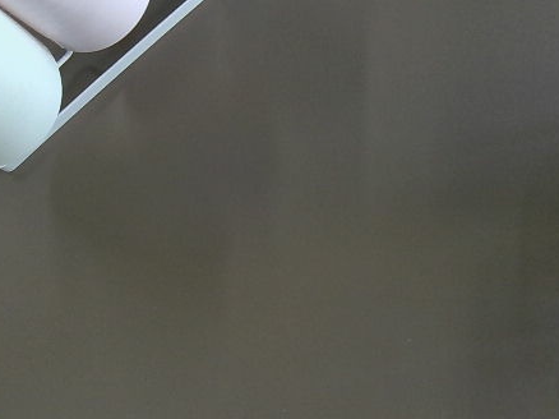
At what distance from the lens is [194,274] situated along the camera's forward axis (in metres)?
0.371

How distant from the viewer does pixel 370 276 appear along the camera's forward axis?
0.375 m

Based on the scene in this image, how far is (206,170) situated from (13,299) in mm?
147

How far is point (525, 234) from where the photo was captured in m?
0.381

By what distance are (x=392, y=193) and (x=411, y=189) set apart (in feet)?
0.040

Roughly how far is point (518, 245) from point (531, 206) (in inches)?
1.04

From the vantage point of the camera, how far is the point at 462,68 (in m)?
0.394

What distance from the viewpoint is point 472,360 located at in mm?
370

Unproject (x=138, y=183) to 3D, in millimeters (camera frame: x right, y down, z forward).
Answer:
(-91, -17, 377)

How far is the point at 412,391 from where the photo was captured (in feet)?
1.202

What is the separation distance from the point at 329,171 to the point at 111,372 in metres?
0.186

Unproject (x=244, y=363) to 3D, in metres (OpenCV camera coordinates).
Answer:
(-0.022, 0.095, 0.365)

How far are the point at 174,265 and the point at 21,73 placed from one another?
15.5cm

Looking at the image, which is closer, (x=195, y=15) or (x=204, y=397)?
(x=204, y=397)

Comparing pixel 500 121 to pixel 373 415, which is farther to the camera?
pixel 500 121

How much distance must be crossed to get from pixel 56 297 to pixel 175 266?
0.078m

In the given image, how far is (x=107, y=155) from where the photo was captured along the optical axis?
37.9cm

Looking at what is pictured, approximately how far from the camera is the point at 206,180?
0.379 m

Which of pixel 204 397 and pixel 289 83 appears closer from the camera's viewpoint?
pixel 204 397

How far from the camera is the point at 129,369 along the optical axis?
14.22 inches

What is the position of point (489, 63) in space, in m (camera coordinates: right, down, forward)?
(0.135, -0.094, 0.395)
